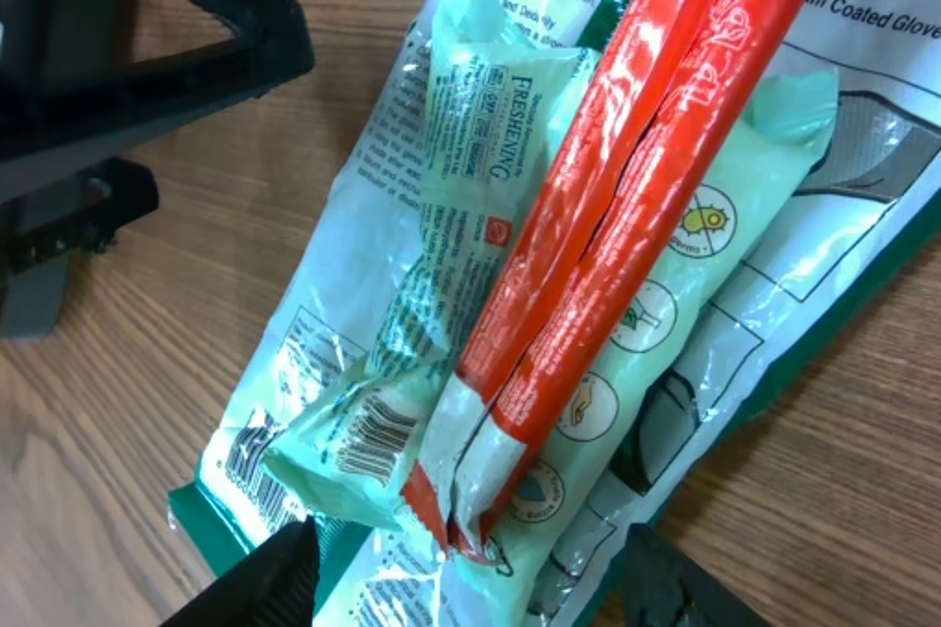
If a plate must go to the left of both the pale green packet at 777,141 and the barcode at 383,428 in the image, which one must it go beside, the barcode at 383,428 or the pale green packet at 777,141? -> the barcode
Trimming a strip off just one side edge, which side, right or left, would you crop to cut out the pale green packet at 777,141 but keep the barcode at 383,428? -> right
